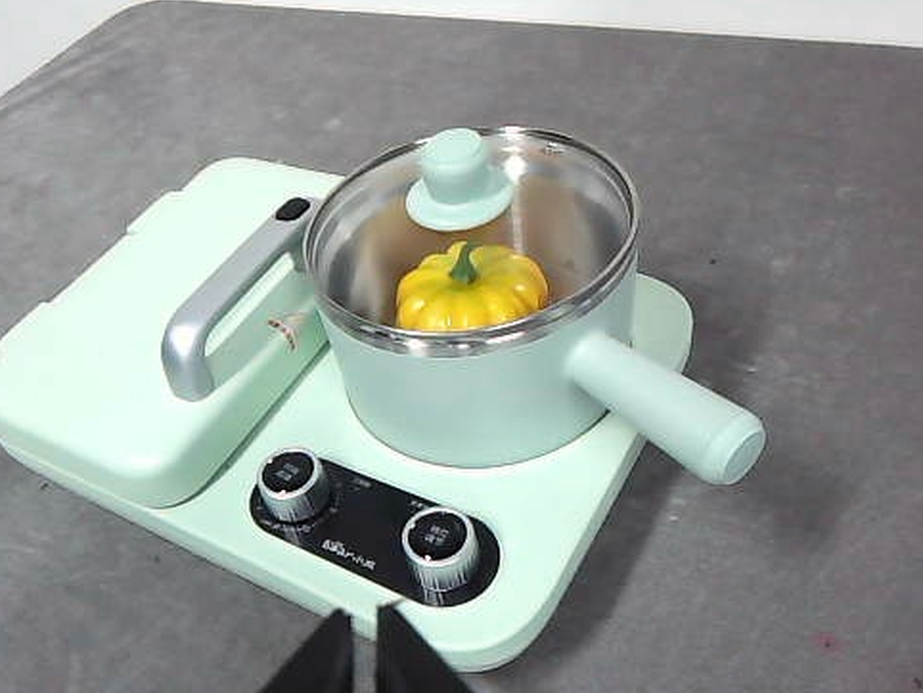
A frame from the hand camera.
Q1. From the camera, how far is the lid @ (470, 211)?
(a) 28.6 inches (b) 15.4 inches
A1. (b)

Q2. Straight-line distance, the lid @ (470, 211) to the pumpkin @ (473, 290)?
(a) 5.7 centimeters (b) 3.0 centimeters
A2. (a)

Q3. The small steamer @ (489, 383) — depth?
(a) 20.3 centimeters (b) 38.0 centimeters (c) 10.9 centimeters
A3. (b)

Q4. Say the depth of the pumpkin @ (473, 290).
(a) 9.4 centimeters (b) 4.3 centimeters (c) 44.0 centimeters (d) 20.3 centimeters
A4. (c)

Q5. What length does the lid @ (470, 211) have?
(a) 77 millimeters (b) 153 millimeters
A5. (b)

